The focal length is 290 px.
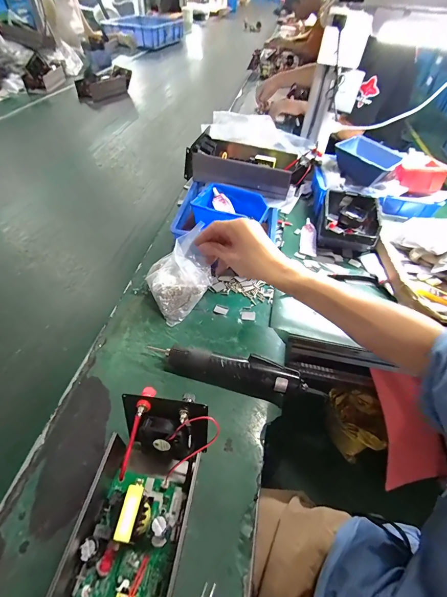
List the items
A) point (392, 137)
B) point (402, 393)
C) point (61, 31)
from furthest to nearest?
point (61, 31) > point (392, 137) > point (402, 393)

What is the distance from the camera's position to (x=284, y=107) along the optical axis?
1.168m

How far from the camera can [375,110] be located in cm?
94.2

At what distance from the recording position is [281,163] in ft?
2.203

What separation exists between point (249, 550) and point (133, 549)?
0.124 metres

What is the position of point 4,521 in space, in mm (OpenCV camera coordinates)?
(-238, 243, 315)

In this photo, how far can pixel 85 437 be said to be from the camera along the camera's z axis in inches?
14.81

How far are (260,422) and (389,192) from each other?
601mm

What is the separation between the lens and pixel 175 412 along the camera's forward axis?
325 millimetres

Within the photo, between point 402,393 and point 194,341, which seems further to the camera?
point 402,393

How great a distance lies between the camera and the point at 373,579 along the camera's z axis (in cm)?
35.7

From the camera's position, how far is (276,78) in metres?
1.239

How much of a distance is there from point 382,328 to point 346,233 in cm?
28.9

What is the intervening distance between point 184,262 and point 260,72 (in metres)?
1.598

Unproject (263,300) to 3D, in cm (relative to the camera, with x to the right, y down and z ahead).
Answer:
(7.6, 0.3, 55.8)

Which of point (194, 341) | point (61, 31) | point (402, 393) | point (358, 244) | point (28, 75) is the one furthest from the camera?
point (61, 31)

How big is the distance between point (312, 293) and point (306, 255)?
291 mm

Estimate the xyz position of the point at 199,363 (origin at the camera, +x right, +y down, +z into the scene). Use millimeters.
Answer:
(-36, 96, 430)

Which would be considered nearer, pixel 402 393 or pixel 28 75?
pixel 402 393

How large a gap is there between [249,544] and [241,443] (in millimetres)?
105

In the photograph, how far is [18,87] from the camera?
1.188 meters

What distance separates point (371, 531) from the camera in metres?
0.404

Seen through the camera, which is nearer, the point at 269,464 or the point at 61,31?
the point at 269,464
